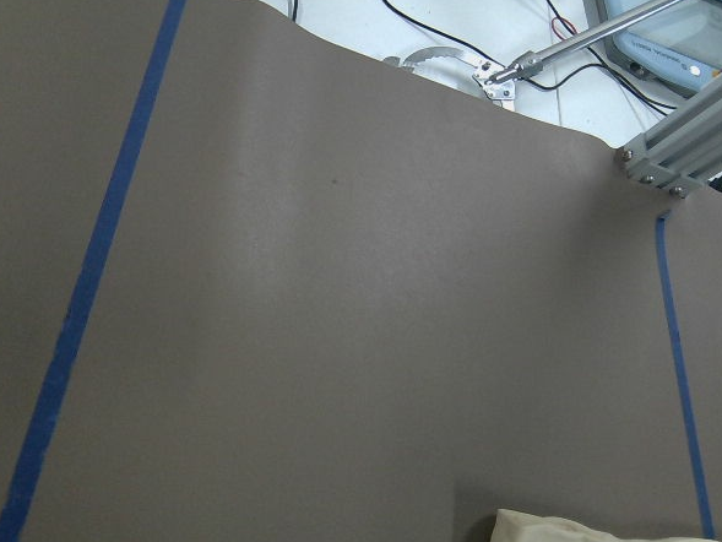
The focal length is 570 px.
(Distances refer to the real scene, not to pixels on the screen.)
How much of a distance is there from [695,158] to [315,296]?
1.075ft

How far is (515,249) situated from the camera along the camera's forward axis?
400 mm

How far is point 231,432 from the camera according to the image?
10.99 inches

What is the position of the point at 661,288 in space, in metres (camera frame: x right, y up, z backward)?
(0.231, -0.014, -0.441)

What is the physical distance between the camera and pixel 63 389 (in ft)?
0.849

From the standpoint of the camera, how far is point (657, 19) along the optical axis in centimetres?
77.5

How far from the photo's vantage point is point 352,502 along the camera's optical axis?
288mm

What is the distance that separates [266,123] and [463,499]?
25.3 cm

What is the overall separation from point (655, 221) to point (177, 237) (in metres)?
0.377

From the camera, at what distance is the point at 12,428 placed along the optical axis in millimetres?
245

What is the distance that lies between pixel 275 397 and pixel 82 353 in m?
0.095

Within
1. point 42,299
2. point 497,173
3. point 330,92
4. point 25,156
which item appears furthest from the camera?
point 497,173

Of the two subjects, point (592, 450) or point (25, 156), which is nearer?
point (25, 156)

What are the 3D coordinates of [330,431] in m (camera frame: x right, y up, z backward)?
(-0.016, -0.084, -0.298)

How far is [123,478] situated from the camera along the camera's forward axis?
25.3 centimetres

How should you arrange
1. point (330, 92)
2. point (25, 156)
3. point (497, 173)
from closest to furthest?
1. point (25, 156)
2. point (330, 92)
3. point (497, 173)

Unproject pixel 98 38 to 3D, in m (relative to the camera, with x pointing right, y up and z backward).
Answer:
(-0.157, 0.139, -0.341)

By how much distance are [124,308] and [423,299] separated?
0.565ft

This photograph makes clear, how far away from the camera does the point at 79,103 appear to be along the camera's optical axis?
319mm

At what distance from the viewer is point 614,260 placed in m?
0.433

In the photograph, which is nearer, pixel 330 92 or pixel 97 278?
pixel 97 278

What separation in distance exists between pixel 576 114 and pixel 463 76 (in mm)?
154

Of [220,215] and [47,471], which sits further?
[220,215]
